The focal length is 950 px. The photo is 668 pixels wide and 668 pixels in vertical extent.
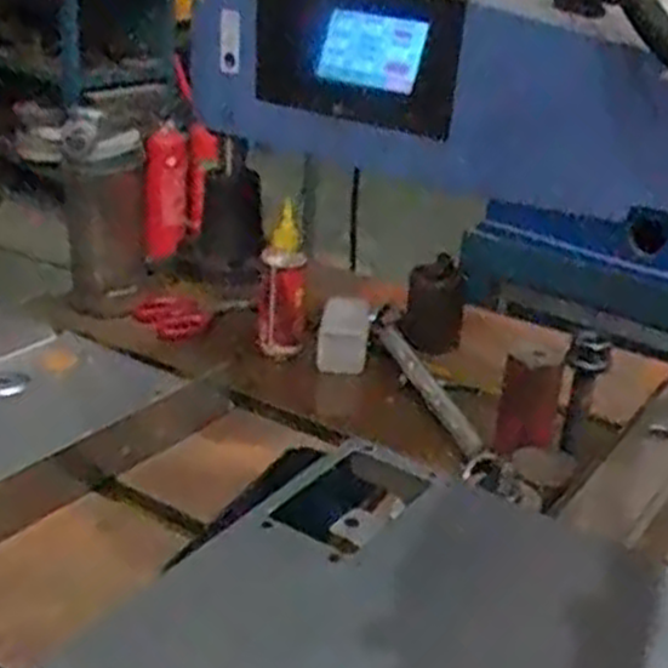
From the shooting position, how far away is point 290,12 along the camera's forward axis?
33.23 inches

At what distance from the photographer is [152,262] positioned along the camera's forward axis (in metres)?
1.028

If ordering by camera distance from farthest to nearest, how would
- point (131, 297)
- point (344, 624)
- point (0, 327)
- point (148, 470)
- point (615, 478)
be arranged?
point (131, 297), point (0, 327), point (148, 470), point (615, 478), point (344, 624)

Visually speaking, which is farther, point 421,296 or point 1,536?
point 421,296

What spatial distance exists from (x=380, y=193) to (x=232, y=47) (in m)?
0.262

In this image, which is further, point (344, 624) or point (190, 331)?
point (190, 331)

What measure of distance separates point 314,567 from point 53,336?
520 mm

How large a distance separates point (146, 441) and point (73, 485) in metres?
0.067

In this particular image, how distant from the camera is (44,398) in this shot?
760 mm

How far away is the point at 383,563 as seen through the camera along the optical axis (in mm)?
388

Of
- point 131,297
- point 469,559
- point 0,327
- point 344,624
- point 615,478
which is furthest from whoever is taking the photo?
point 131,297

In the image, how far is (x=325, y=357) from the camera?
0.822 m

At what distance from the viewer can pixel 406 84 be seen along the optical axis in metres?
0.798

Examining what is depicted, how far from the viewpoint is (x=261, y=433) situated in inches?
29.84

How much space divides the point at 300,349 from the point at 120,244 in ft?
0.886

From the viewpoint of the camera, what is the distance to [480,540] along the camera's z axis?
0.398 meters

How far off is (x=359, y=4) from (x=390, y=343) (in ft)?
0.962

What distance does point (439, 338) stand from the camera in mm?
865

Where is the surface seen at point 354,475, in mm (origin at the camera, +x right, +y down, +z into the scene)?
(10, 68, 451)

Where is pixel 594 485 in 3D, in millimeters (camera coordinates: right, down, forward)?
(148, 86, 536)

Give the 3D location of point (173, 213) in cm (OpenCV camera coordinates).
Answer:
(-17.0, -12.7, 101.1)

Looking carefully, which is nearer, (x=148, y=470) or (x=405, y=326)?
(x=148, y=470)

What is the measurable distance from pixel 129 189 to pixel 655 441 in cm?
58.9
